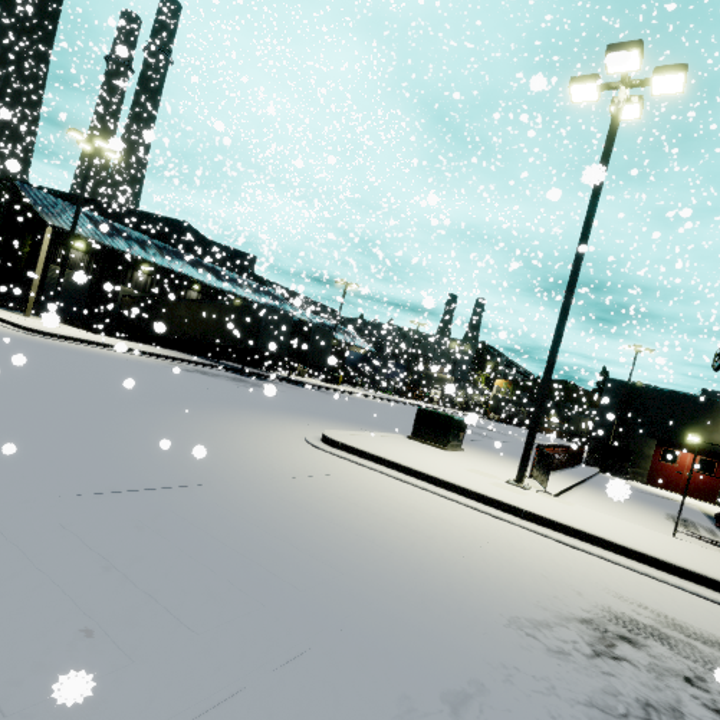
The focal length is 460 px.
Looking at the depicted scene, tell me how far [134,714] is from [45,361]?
13642mm

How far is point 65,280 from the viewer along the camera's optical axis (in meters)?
33.3

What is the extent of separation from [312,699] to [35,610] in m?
1.76

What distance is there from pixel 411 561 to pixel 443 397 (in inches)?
2680

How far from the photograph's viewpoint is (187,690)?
94.3 inches

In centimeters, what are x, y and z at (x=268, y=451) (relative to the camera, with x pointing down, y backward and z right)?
(180, -880, -177)

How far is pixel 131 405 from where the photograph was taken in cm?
991

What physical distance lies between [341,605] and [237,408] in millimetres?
10530

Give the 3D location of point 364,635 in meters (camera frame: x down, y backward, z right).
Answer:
(2.07, -3.32, 0.03)

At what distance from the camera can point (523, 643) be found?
12.5 ft

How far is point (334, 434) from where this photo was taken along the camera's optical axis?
11.3 meters

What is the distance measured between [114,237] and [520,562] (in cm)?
3320

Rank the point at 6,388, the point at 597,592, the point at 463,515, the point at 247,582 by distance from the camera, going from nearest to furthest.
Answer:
1. the point at 247,582
2. the point at 597,592
3. the point at 463,515
4. the point at 6,388

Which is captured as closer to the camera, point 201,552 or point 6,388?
point 201,552

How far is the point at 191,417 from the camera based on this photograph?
34.0 ft

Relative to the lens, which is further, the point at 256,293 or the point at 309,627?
the point at 256,293

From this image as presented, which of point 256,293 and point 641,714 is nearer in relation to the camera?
point 641,714

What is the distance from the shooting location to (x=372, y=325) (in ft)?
235

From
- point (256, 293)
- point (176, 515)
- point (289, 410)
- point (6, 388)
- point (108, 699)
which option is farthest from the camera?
point (256, 293)

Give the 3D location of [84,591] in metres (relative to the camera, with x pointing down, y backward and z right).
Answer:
(1.56, -3.04, -1.85)

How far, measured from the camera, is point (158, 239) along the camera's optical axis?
3817 centimetres

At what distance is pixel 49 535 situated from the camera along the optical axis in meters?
3.66

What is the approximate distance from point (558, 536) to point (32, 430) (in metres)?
8.25
